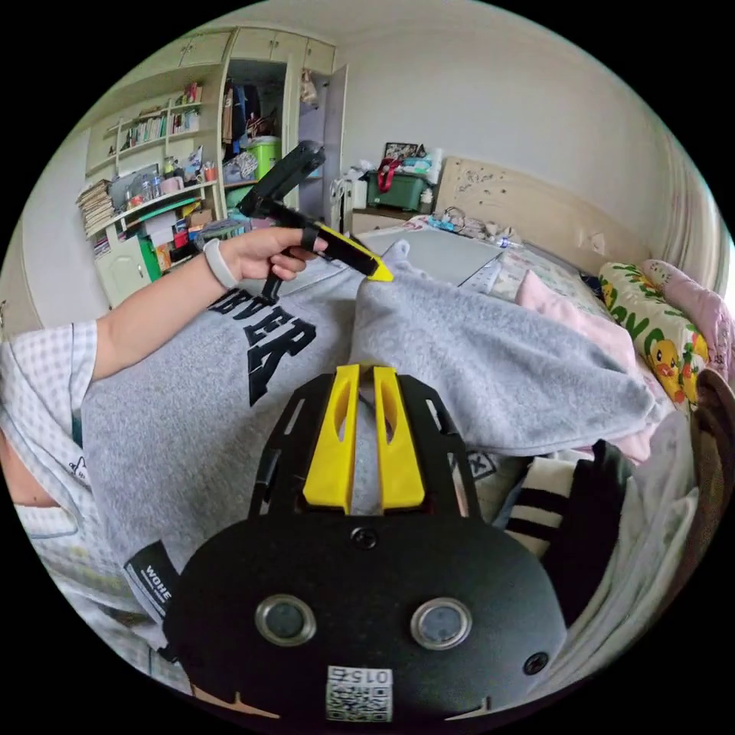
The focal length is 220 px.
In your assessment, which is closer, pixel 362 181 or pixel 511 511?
pixel 511 511

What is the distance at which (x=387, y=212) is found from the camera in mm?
1765

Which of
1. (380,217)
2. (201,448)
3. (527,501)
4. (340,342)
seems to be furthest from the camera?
(380,217)

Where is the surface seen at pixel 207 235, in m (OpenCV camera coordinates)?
(-1.344, -1.143, 1.294)

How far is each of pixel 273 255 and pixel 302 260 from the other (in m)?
0.047

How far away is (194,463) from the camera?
0.172 m

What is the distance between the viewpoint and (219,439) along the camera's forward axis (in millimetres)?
195

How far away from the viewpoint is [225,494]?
15.9 centimetres

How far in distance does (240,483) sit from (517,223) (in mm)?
2552

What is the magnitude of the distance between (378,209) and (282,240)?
7.133ft

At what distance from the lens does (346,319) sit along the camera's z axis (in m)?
0.359

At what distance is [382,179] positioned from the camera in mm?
1630

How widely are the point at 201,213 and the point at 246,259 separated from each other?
7.852 ft

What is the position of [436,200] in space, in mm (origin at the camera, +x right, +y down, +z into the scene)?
(711, -1770, 1747)

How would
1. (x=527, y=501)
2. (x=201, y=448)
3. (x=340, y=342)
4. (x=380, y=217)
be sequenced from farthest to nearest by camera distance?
1. (x=380, y=217)
2. (x=340, y=342)
3. (x=201, y=448)
4. (x=527, y=501)

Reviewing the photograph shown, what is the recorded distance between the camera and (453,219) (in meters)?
1.456

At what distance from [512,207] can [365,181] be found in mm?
1502

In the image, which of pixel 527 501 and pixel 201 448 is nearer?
pixel 527 501

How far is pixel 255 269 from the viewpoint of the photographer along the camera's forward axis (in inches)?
11.77

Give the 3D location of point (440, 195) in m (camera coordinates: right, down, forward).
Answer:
(0.744, -1.803, 1.701)

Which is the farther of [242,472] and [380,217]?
[380,217]

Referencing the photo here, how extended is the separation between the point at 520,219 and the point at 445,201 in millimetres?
766

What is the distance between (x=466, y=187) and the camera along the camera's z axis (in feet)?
5.011
